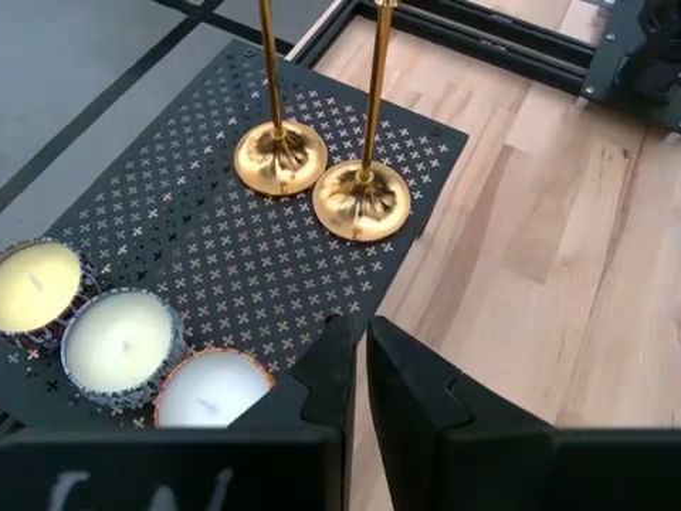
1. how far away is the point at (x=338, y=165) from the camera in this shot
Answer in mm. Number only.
328
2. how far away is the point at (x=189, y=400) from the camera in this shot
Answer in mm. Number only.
222
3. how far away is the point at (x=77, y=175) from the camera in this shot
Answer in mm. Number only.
1463
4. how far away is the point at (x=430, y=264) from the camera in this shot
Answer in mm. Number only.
459
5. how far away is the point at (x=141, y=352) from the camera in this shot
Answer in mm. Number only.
232
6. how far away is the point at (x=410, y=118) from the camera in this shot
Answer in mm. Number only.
363
